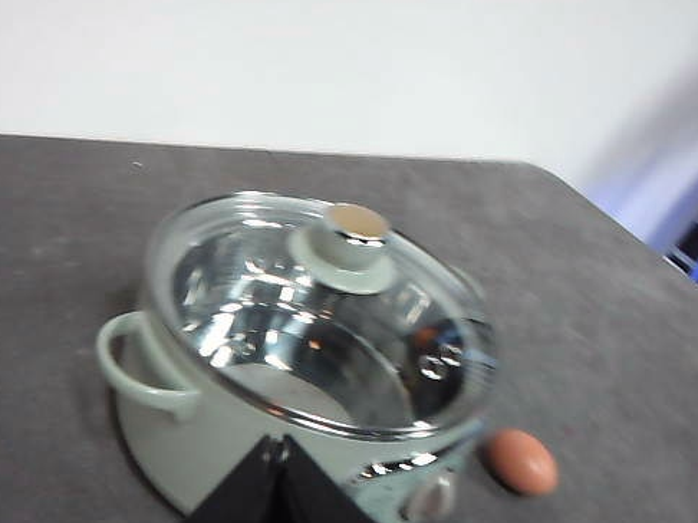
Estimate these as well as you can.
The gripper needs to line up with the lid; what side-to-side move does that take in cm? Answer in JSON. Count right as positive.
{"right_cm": 6.2}

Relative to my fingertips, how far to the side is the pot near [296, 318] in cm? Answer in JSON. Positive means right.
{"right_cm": 1.6}

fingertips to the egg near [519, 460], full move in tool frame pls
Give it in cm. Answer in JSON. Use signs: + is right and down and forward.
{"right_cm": 19.3, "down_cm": 21.1, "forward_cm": 33.5}

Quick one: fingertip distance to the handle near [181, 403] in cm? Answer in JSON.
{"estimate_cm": 22.4}

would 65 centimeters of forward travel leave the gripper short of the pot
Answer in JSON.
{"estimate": false}

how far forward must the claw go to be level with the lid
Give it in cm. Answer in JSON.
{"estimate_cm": 36.6}

